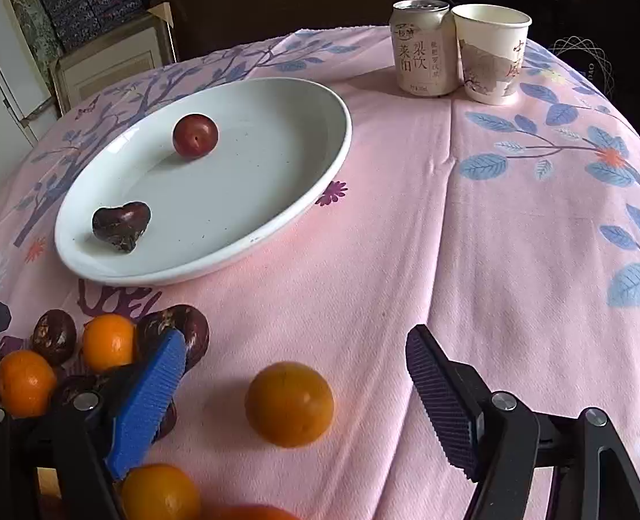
* **the surface at (357, 285) camera range:** 19.2 cm
* **the surface at (519, 306) vs the surface at (48, 286) closest:** the surface at (519, 306)
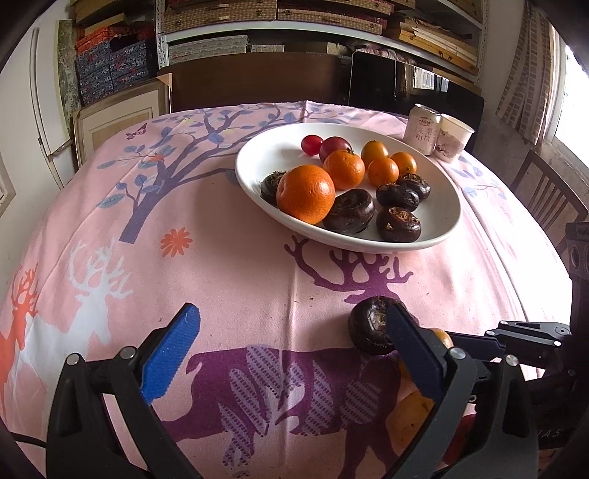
* **the surface at (183, 267) camera range:** 16.7 cm
* **the surface at (182, 130) vs the surface at (473, 148) closest:** the surface at (182, 130)
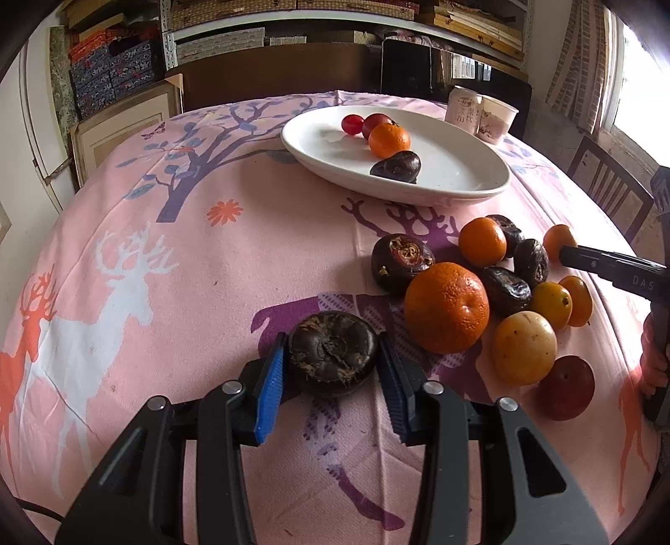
* **the surface at (148, 384) camera range:** 10.8 cm
* **the surface at (232, 81) vs the surface at (322, 237) closest:** the surface at (322, 237)
